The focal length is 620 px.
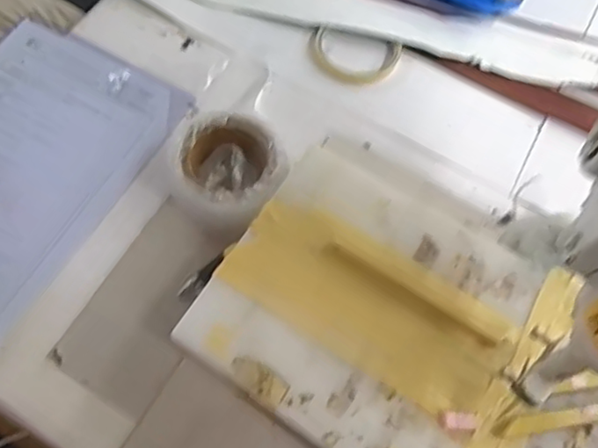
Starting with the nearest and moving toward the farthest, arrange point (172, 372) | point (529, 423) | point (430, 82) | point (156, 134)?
point (529, 423), point (172, 372), point (156, 134), point (430, 82)

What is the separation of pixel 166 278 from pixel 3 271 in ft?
0.451

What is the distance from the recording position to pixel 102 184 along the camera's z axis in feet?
1.777

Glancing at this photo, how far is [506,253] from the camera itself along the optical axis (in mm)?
496

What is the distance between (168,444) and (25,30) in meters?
0.421

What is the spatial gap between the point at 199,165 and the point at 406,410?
261 mm

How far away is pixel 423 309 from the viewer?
1.522 ft

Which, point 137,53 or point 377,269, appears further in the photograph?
point 137,53

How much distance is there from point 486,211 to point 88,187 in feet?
1.176

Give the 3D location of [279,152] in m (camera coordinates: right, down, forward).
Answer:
(-0.017, -0.061, 0.520)

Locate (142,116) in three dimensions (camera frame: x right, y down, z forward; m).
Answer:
(-0.150, -0.103, 0.572)

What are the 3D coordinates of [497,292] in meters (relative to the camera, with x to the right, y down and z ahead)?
(0.143, 0.048, 0.478)

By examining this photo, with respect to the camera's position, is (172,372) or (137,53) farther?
(137,53)

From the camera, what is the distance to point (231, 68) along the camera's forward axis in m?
0.593

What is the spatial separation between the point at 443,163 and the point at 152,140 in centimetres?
27.5

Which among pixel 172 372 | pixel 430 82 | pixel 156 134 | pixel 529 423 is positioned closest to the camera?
pixel 529 423

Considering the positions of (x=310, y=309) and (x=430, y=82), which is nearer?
(x=310, y=309)

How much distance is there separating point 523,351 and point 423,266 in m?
0.086

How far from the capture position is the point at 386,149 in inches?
23.30

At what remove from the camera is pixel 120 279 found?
1.666 feet

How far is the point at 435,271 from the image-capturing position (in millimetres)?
480

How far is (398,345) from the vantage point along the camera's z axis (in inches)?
17.67

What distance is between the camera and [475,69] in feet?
2.078
